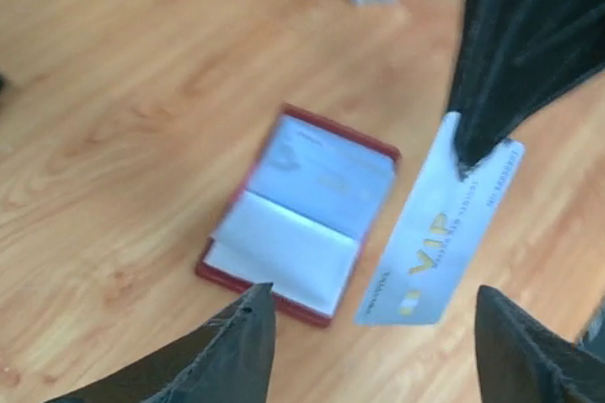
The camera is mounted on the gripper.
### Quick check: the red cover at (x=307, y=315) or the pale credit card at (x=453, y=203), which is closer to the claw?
the pale credit card

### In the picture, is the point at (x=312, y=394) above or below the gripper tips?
below

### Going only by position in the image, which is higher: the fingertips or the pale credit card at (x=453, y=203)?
the pale credit card at (x=453, y=203)

